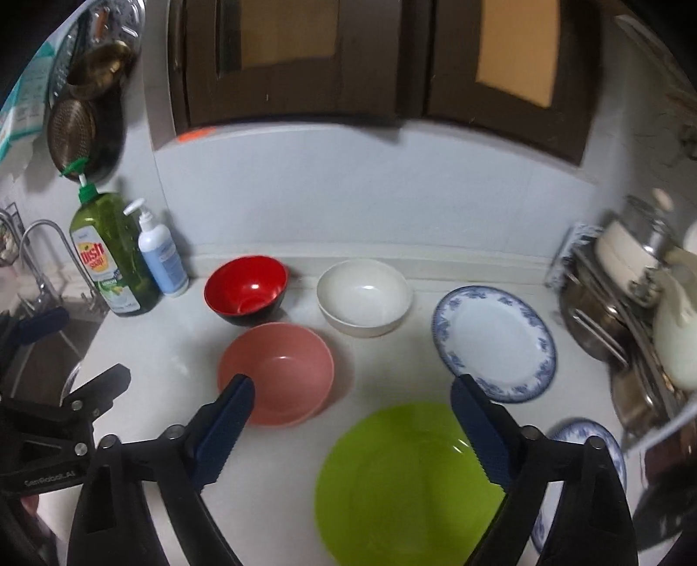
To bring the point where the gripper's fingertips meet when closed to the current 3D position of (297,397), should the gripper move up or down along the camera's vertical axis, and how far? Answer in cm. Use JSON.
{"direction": "down", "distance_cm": 7.5}

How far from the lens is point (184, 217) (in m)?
0.368

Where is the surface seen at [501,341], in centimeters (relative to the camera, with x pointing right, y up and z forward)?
(23.0, -6.5, 36.3)

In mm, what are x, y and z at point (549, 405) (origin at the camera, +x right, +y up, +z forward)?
(282, -153, 283)

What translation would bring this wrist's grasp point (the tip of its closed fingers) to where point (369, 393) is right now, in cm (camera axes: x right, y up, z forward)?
(2.0, -7.8, 17.9)

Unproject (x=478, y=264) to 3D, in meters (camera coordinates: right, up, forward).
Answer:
(0.222, 0.061, 0.434)

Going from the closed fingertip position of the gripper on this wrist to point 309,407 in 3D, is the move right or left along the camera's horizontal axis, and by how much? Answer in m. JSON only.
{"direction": "left", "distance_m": 0.046}

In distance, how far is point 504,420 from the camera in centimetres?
7.2

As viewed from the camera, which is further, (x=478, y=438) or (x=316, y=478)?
(x=316, y=478)

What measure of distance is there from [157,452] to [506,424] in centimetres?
10.9

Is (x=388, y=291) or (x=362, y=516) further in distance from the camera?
(x=388, y=291)

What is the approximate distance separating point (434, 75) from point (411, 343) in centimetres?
39.8

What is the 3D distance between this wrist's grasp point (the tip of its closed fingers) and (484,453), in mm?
74

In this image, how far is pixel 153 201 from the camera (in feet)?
1.106

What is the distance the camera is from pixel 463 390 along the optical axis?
9.4 cm

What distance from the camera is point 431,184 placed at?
1.143 ft

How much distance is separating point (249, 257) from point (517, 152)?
0.443 m

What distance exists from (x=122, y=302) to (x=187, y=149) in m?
0.275

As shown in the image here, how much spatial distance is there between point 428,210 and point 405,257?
0.289 feet

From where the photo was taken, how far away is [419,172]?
33.6 centimetres

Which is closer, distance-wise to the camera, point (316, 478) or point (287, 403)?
point (316, 478)

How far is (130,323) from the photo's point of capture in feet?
1.163

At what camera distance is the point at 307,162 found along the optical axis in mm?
326

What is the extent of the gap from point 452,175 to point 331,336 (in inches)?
11.28

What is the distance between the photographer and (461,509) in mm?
199

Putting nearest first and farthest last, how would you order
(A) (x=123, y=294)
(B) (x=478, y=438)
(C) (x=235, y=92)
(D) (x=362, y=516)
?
1. (B) (x=478, y=438)
2. (D) (x=362, y=516)
3. (C) (x=235, y=92)
4. (A) (x=123, y=294)

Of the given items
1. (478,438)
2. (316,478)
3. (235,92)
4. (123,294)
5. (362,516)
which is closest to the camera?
(478,438)
